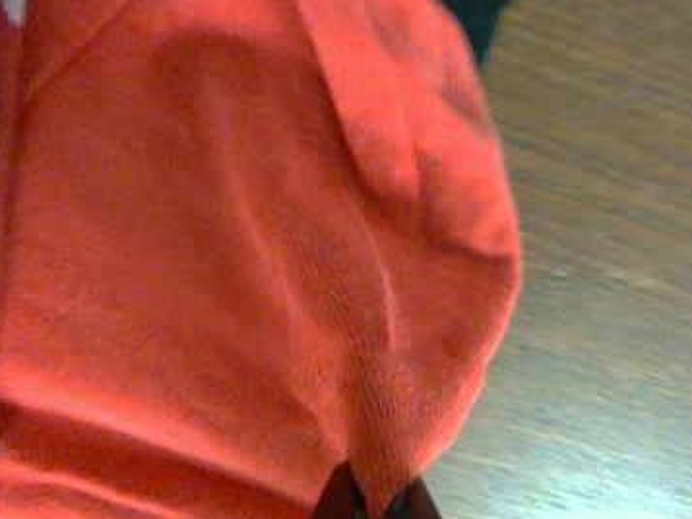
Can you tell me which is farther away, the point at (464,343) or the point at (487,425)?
The point at (487,425)
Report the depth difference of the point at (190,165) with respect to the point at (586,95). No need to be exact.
About -22 mm
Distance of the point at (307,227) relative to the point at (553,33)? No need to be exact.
About 81 mm
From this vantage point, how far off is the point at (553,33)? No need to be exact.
About 156 mm
